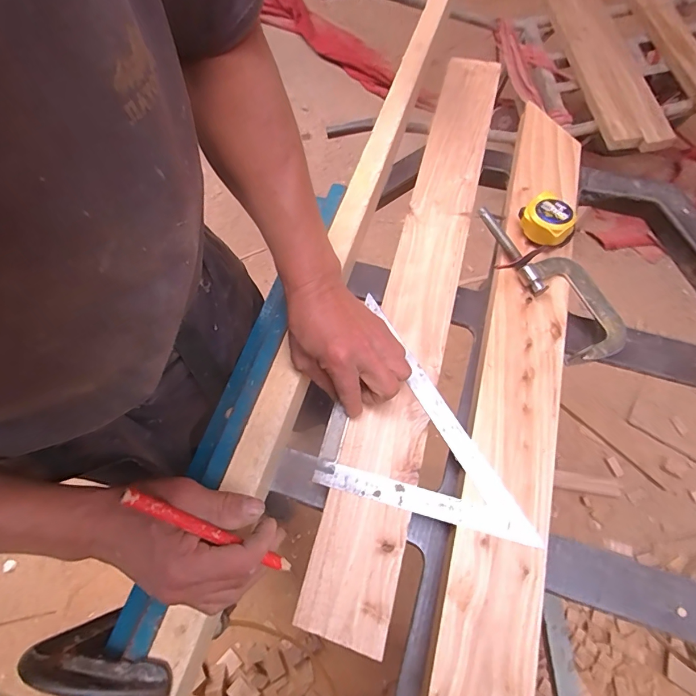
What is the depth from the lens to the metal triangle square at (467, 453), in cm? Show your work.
Opposite edges: (367, 295), (544, 549)
Physical size across the line of sight ≈ 30.3 cm
Size in the image = √((544 − 367)² + (549 − 295)²) = 310 px
Focal length ≈ 410 px
Depth = focal length × physical size ÷ size in the image = 410 × 30.3 ÷ 310 = 40.1 cm
